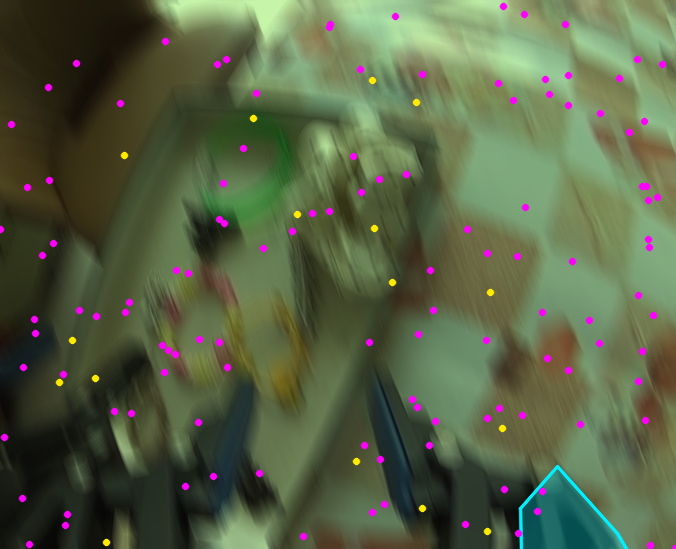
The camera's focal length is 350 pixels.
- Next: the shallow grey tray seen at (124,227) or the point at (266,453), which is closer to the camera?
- The point at (266,453)
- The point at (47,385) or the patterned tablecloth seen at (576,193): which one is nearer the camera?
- The patterned tablecloth seen at (576,193)
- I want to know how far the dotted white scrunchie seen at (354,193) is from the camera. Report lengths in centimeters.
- 18.9 centimeters
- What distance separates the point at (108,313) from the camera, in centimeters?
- 24.5 centimeters
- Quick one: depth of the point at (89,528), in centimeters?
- 4.5 centimeters
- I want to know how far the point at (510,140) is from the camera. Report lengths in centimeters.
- 20.8 centimeters
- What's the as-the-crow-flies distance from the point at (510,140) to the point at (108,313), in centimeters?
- 33.4 centimeters
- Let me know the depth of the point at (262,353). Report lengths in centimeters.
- 21.6 centimeters
